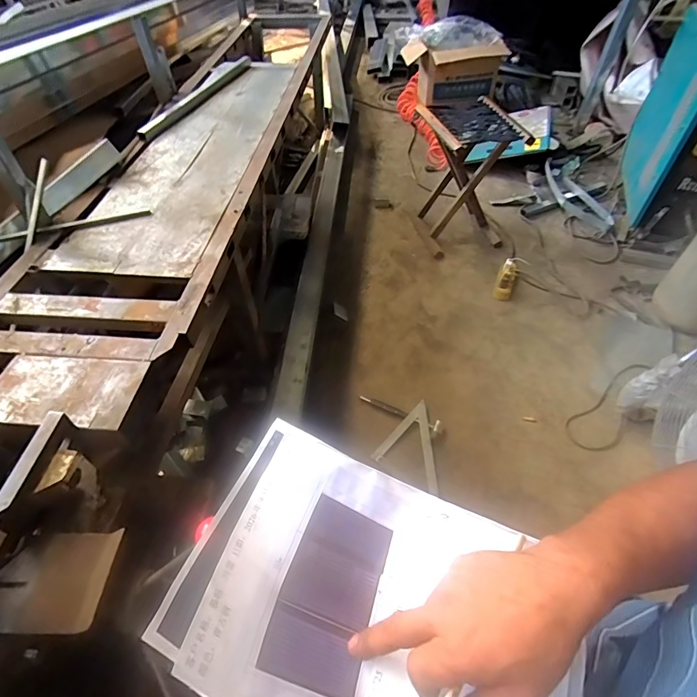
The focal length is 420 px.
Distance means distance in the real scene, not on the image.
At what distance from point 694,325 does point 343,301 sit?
107.9 centimetres

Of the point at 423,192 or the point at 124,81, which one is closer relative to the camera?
the point at 124,81

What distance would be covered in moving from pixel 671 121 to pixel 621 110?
0.91m

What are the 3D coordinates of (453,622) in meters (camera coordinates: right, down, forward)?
(0.073, 0.189, 0.290)

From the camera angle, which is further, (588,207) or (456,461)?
(588,207)

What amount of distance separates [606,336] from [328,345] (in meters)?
0.89

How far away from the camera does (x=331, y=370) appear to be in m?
1.19

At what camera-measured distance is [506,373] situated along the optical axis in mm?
1217

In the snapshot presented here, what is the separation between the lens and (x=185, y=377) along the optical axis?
82.0cm

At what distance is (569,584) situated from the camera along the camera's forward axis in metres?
0.29

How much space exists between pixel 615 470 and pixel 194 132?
1391 millimetres

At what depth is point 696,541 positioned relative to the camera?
13.01 inches

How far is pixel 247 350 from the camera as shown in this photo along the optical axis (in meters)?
1.17

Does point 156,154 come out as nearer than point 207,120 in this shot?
Yes

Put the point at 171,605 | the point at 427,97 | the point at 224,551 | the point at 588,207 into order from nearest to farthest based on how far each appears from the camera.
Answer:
the point at 171,605 → the point at 224,551 → the point at 588,207 → the point at 427,97

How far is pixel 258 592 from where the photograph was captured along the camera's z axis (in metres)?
0.34

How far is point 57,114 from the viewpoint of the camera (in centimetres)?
134.3

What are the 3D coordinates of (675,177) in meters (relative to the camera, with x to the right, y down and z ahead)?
(1.138, -0.596, 1.461)

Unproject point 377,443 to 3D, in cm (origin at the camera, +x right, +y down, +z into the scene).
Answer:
(7.4, 24.4, 107.7)

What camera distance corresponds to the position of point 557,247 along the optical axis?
1634 mm

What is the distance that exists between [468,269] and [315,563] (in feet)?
4.37

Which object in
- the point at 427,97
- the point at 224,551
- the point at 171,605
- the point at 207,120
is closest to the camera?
the point at 171,605

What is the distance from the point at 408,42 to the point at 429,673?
2.44 metres
